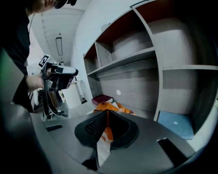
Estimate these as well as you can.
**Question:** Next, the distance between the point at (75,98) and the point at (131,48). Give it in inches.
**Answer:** 47.9

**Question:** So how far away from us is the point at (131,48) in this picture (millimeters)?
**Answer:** 263

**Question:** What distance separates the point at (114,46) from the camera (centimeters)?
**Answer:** 34.4

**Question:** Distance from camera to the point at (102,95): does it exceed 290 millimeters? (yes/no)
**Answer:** yes

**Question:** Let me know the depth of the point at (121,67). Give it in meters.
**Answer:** 0.340

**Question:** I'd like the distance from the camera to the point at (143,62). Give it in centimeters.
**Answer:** 23.1

